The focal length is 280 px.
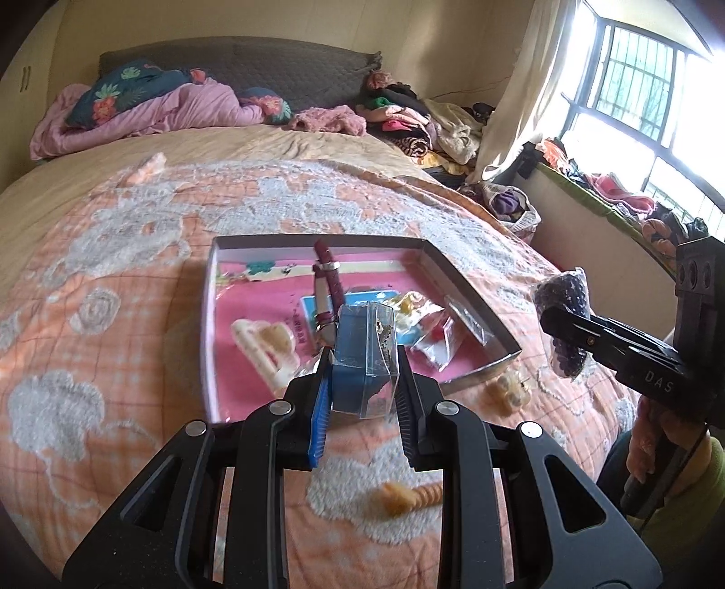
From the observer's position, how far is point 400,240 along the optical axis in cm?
39.8

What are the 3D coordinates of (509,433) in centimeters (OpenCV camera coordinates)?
(4.5, 4.4, 6.8)

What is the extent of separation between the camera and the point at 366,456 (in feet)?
0.61

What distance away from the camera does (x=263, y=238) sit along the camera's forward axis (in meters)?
0.32

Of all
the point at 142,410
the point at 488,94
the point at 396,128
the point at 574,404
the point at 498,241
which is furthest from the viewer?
the point at 488,94

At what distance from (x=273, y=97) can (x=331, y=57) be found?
2.437 ft

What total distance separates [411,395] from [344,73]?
2.15 metres

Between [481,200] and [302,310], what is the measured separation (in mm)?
1545

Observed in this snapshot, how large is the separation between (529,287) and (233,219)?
20.98 inches

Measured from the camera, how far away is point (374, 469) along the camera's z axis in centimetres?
18.1

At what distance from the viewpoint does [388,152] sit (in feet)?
3.69

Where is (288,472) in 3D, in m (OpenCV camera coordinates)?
(-0.052, 0.129, 0.161)

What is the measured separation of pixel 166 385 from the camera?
0.18 meters

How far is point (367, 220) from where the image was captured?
509 mm

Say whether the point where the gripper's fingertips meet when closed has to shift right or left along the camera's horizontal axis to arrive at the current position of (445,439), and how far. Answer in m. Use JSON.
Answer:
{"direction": "right", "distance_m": 0.024}

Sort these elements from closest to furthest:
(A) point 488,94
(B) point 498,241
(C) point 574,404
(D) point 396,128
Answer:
(C) point 574,404 → (B) point 498,241 → (D) point 396,128 → (A) point 488,94

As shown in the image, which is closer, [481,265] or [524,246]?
[481,265]

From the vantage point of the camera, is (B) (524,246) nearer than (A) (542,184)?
Yes

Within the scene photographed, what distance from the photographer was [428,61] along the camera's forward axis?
5.678 ft

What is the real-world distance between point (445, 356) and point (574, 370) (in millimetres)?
144

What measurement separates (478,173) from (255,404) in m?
1.81

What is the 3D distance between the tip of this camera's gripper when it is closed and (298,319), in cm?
15.6

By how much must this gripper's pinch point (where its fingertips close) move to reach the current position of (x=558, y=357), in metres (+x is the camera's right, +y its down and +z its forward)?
(0.129, 0.010, 0.016)

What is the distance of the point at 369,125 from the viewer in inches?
63.24

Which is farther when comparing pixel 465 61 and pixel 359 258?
pixel 465 61

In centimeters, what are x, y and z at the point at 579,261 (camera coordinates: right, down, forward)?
(131.6, -16.8, 130.9)

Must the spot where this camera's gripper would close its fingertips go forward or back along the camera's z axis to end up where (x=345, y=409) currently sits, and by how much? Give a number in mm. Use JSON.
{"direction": "back", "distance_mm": 27}
